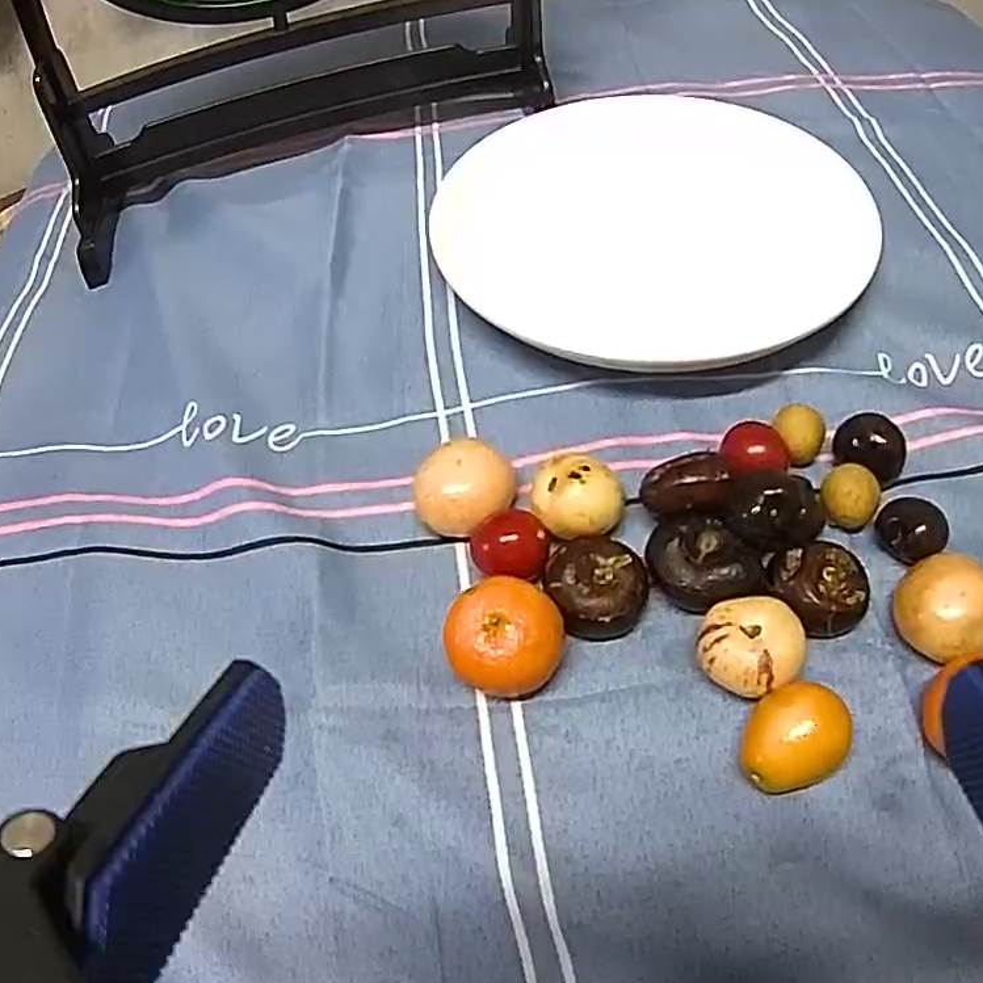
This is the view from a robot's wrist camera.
<question>Judging by the image, how wide do you think the mandarin is?</question>
<answer>0.045 m</answer>
<question>Which of the dark fruit at [596, 587] and the white plate is at the greater distance from the camera?</question>
<answer>The white plate</answer>
<question>How wide is the pale speckled fruit at [752, 643] where the fingers would close on it?</question>
<answer>0.042 m</answer>
<question>Which is at a greater distance from the camera, the table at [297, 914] or the fruits?</question>
<answer>The fruits</answer>
